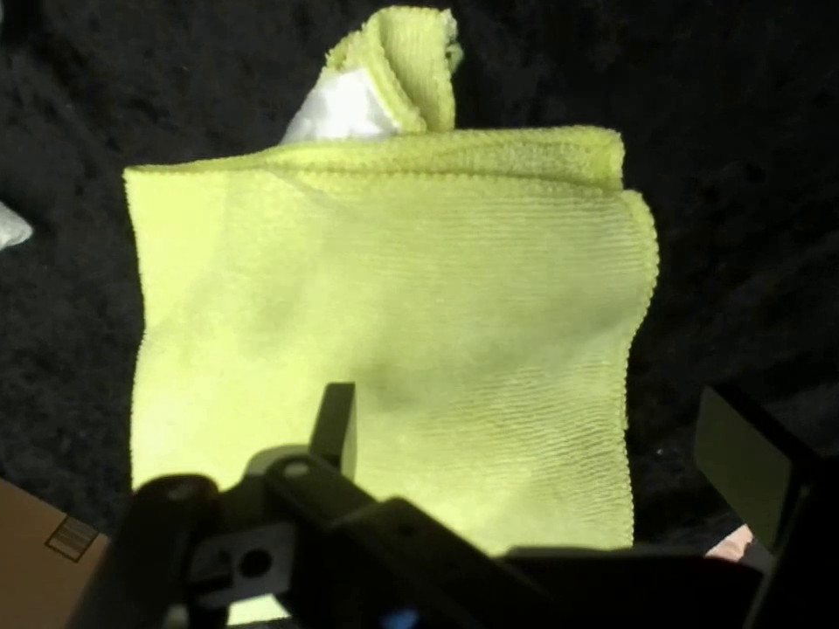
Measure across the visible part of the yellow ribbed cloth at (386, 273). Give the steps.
Real size ≈ 14.7 cm
Edges: (138, 251), (650, 298)
Size in the image = √((650 - 138)² + (298 - 251)²) = 514 px
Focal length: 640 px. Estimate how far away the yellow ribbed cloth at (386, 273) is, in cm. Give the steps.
Depth = focal length · real size / size in the image = 640 · 14.7 / 514 = 18.3 cm
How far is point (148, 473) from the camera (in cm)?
19.7
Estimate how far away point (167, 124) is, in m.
0.191
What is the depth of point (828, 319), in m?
0.192
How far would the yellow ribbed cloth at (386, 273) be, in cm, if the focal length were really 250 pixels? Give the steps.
Depth = focal length · real size / size in the image = 250 · 14.7 / 514 = 7.1 cm
